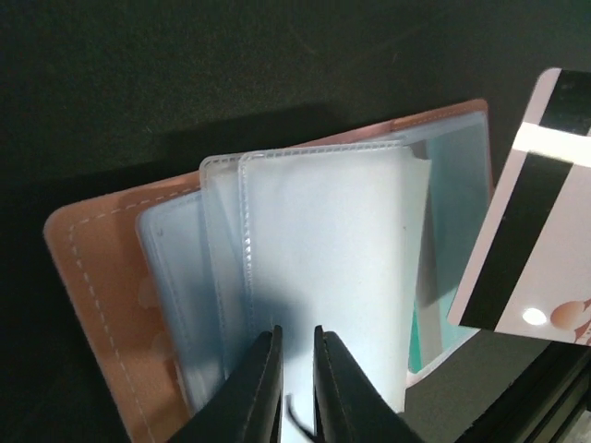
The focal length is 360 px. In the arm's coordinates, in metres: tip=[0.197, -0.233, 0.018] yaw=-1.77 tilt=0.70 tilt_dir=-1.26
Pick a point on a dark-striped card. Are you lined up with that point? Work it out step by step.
Dark-striped card: at (531, 249)
Where the gripper would land if lowered vertically: (288, 343)
Offset right in the image ≈ 0.061 m
Offset up in the image ≈ 0.025 m
Image right, in the arm's axes = (cos(yaw), sin(yaw)) = (cos(-1.77), sin(-1.77)) = (-0.198, -0.980)
Image up, in the arm's axes = (-sin(yaw), cos(yaw)) = (0.980, -0.198)
Move = offset right × image right + offset up × image up = 0.061 × (-0.198, -0.980) + 0.025 × (0.980, -0.198) = (0.012, -0.065) m
Target = tip + move = (0.197, -0.233) + (0.012, -0.065) = (0.209, -0.298) m
Length of the move = √(0.012² + (-0.065)²) = 0.066 m
Lined up (within 0.02 m)? 0.066 ≥ 0.02, so no
